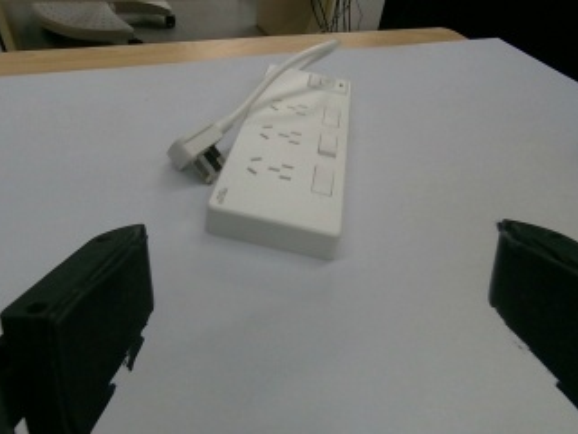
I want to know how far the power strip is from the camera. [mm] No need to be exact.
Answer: 278 millimetres.
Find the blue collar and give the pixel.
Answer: Can't see any blue collar.
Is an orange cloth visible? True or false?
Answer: False.
